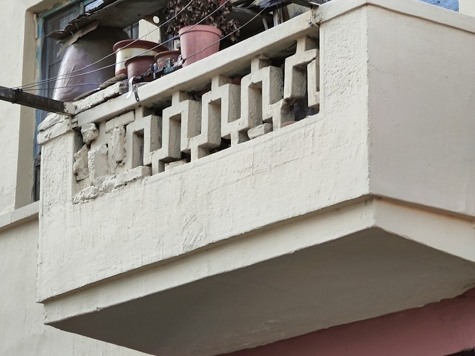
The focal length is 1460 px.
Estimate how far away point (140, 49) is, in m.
9.75
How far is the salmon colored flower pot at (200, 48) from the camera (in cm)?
907.0
